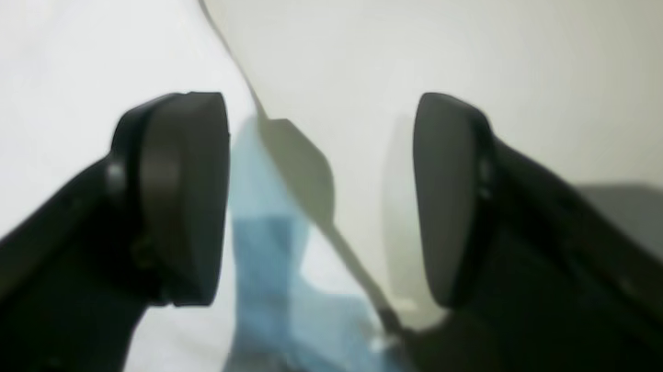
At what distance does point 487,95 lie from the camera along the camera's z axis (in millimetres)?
128

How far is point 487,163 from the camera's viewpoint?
8.2 cm

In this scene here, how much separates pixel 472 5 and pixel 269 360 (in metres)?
0.112

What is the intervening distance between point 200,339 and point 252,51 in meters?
0.087

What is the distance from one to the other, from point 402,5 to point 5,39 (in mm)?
142

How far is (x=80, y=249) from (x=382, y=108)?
0.086 m

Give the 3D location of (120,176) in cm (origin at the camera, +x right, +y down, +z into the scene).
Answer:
(-3.3, -0.2, 8.1)

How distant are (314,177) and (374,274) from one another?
0.031m

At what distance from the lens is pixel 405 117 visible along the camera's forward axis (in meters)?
0.134

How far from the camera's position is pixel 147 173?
0.081 metres

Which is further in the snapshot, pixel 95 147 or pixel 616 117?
pixel 95 147

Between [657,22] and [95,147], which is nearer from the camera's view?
[657,22]

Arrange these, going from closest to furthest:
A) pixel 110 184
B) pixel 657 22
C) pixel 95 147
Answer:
pixel 110 184
pixel 657 22
pixel 95 147

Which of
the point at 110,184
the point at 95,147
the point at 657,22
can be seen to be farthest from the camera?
the point at 95,147

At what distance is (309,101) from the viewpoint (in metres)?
0.143

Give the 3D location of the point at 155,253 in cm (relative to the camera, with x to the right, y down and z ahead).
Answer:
(-2.9, 1.1, 8.5)

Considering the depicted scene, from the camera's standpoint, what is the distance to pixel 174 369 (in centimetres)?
15.6

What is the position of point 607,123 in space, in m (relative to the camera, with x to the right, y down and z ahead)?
(0.066, -0.015, 0.119)

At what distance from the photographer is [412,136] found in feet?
0.439

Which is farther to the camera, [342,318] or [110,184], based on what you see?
[342,318]

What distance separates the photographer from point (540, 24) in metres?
0.124

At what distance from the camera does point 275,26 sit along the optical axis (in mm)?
146

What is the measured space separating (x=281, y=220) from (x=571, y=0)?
9.6 cm
